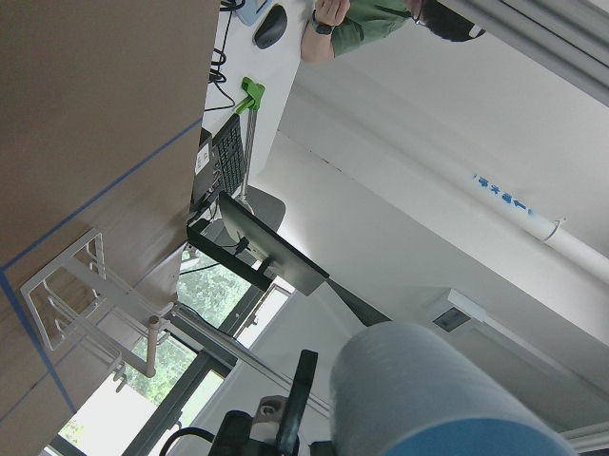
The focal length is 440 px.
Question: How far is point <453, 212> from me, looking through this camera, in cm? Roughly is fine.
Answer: Approximately 245 cm

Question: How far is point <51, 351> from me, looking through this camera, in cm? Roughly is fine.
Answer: Approximately 80 cm

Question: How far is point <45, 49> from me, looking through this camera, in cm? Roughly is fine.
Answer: Approximately 40 cm

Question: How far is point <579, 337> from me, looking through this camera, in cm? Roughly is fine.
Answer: Approximately 233 cm

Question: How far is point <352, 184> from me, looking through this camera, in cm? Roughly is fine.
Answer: Approximately 241 cm

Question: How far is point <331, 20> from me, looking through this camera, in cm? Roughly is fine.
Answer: Approximately 114 cm

